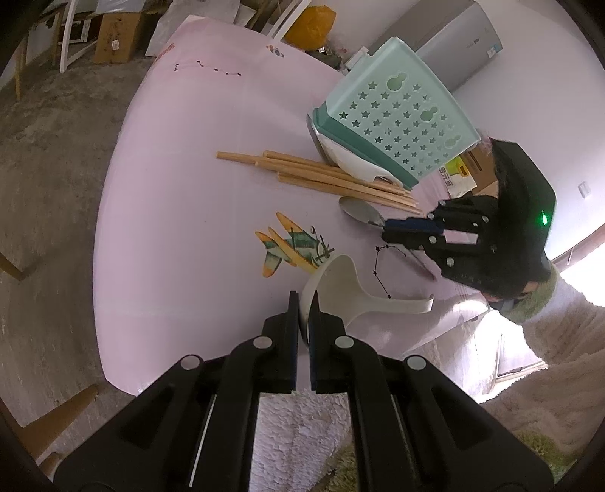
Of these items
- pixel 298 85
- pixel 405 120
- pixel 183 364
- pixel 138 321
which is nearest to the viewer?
pixel 183 364

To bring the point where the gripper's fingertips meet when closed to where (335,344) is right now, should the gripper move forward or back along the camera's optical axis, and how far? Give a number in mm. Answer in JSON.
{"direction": "back", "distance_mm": 54}

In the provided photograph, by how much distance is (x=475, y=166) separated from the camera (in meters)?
1.15

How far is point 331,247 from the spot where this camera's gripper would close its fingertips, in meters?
0.06

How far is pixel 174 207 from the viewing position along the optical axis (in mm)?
122

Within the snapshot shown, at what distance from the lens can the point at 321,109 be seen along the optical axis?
250mm

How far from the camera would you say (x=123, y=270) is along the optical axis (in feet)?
0.31

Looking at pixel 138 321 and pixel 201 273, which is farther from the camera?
pixel 201 273

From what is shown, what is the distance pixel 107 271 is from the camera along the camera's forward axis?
91 millimetres

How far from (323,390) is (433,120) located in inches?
11.62

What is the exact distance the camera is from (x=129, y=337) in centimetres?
8.4

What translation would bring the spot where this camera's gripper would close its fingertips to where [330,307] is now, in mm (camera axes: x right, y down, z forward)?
(18, 10, 22)

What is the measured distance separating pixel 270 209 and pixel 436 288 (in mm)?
237

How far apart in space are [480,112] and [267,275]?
2.18m

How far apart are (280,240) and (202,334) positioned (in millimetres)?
80

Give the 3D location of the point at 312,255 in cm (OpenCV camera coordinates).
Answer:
(0.6, 1.0, 16.7)

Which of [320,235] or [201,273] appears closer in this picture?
[201,273]

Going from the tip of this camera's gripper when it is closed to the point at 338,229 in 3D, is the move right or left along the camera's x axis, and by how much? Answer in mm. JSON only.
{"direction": "right", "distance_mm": 29}

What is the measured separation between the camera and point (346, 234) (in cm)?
20.1

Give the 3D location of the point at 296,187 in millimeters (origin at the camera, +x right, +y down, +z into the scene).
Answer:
(-6, -44, 190)

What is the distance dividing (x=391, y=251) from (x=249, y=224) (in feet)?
0.51

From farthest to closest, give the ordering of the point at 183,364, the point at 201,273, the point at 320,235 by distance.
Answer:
1. the point at 320,235
2. the point at 201,273
3. the point at 183,364

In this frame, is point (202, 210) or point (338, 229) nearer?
point (202, 210)

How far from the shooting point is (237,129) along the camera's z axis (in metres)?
0.18

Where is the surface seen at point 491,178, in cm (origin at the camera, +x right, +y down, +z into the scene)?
(116.8, -38.9, 106.3)

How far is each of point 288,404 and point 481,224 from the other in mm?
236

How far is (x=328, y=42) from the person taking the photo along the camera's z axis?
1.40 m
